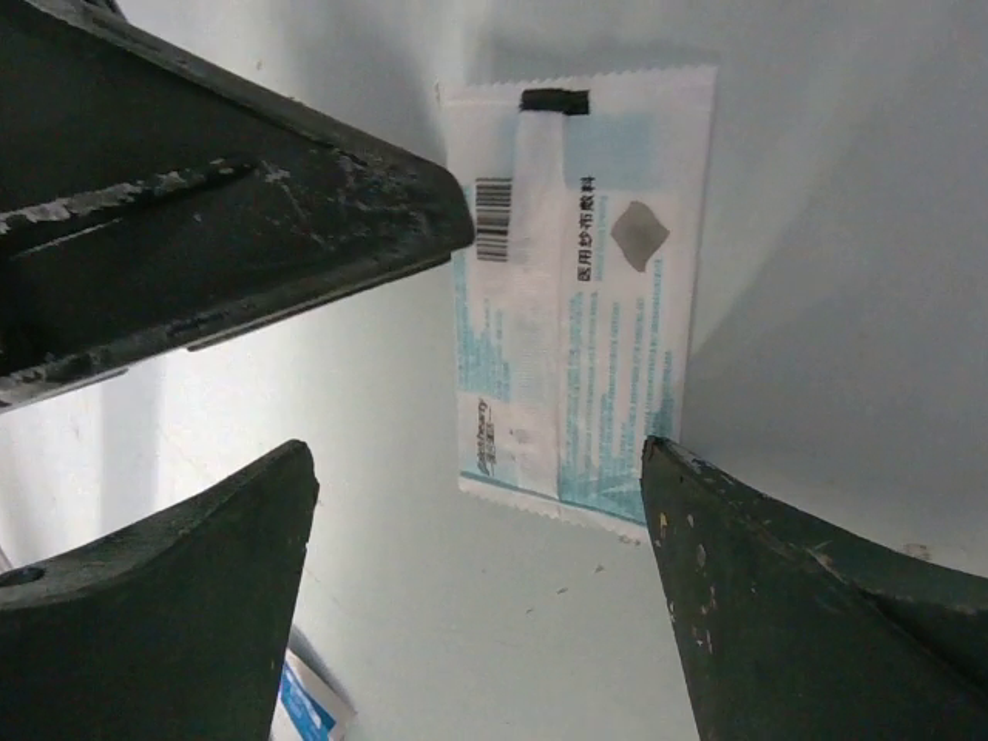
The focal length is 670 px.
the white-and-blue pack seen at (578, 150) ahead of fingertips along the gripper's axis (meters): 0.046
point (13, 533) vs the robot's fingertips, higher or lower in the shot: lower
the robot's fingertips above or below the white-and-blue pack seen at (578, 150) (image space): below
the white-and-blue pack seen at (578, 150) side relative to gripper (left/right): right
